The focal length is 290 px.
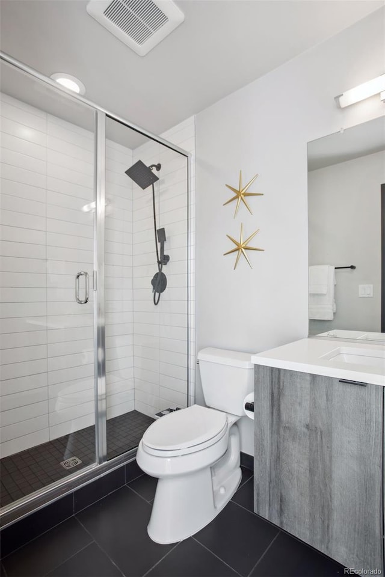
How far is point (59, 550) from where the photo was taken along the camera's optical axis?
1261mm

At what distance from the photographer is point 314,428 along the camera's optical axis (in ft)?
3.45

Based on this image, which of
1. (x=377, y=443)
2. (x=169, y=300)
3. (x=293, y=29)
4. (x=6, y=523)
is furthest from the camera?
(x=169, y=300)

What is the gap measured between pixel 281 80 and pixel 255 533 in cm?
241

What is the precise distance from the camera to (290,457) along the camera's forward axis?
1.11 meters

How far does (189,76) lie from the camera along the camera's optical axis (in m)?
1.82

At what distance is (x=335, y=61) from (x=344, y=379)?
1.60 m

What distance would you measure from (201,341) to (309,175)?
1292 mm

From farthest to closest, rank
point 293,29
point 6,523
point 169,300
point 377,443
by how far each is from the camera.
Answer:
1. point 169,300
2. point 293,29
3. point 6,523
4. point 377,443

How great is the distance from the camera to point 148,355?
2186 mm

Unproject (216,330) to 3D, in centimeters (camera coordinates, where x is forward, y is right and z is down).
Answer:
(206, 17, 30)

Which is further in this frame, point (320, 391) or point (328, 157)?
point (328, 157)

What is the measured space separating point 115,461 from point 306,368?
129 cm

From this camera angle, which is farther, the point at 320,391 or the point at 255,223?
the point at 255,223

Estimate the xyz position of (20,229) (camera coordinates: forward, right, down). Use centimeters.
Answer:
(162, -96, -33)

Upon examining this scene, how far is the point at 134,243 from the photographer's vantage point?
6.93 ft

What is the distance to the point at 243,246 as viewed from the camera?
6.21ft

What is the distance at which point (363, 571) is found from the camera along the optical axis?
95 centimetres

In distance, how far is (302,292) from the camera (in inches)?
64.2

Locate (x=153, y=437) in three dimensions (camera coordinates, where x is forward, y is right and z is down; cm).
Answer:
(137, -18, 70)

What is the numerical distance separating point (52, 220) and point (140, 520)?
1.66 metres

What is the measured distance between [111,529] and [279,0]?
8.52 ft
